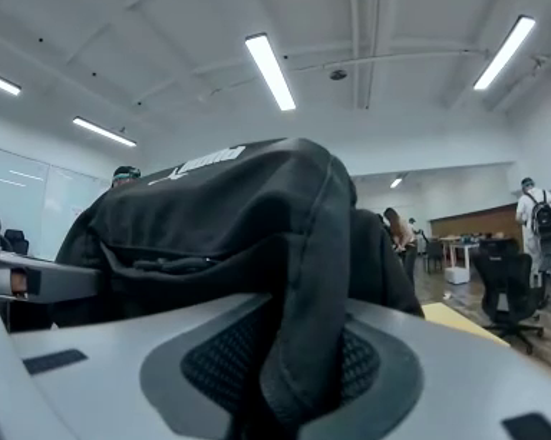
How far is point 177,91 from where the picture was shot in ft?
10.586

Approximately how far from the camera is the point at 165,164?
4.406 meters

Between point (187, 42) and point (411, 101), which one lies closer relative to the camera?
point (187, 42)

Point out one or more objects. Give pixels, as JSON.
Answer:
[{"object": "bag", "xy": [210, 212]}]

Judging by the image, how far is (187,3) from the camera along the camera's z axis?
1659 mm

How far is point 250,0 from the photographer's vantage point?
5.451 ft

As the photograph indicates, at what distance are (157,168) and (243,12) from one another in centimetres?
372.4

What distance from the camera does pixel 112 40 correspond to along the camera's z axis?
200.3cm

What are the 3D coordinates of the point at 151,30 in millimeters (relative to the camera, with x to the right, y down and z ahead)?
(-1704, -2399, 1969)

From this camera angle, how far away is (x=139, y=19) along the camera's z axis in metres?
1.764

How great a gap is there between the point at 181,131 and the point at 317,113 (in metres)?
2.968

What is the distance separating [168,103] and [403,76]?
4.243 m

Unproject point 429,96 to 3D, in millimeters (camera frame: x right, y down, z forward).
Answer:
(2751, -2113, 2883)

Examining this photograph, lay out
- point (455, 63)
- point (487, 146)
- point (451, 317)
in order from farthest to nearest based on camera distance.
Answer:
point (487, 146) → point (455, 63) → point (451, 317)

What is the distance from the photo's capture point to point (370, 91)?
2862 millimetres

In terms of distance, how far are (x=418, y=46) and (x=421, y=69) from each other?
19.10 inches

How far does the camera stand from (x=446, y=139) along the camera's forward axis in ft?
9.513

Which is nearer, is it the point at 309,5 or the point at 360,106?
the point at 309,5
